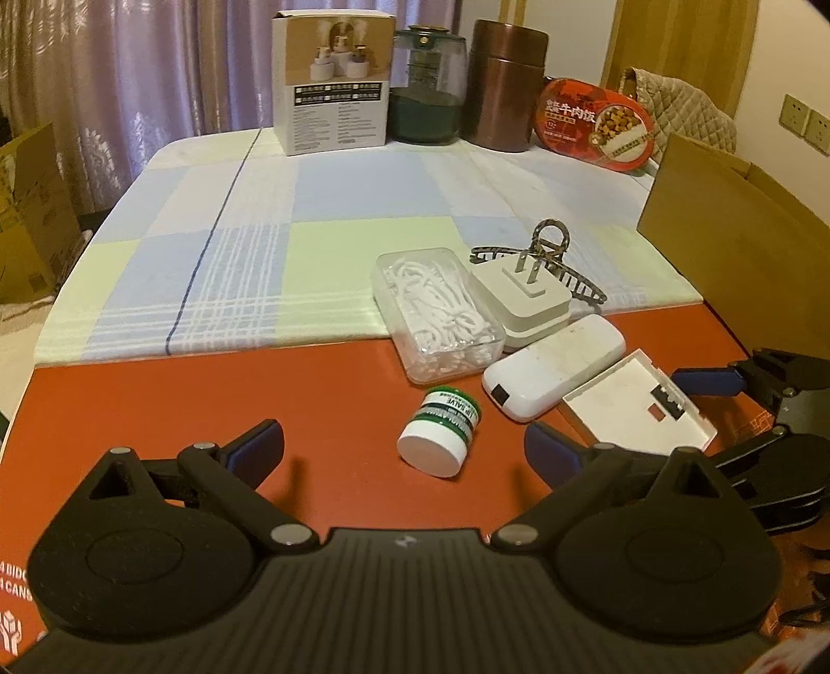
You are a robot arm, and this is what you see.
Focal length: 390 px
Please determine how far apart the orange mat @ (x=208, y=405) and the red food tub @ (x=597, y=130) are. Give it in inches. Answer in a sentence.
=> Measured in 3D, the distance from the orange mat @ (x=208, y=405) to the red food tub @ (x=597, y=130) is 24.2 inches.
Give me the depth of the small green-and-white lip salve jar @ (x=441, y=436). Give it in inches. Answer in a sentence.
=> From the viewpoint of this photo, the small green-and-white lip salve jar @ (x=441, y=436) is 6.3 inches away.
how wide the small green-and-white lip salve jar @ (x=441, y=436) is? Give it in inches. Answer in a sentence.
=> To fit around the small green-and-white lip salve jar @ (x=441, y=436), the fingers should spread 1.2 inches.
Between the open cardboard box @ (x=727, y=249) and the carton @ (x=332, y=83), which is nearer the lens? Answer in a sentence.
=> Of the open cardboard box @ (x=727, y=249) and the carton @ (x=332, y=83), the one nearer the lens is the open cardboard box.
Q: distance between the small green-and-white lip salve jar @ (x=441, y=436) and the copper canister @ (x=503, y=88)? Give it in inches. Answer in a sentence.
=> A straight line from the small green-and-white lip salve jar @ (x=441, y=436) to the copper canister @ (x=503, y=88) would be 18.9 inches long.
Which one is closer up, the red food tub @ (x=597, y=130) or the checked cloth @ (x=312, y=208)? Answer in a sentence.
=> Out of the red food tub @ (x=597, y=130) and the checked cloth @ (x=312, y=208), closest to the camera is the checked cloth.
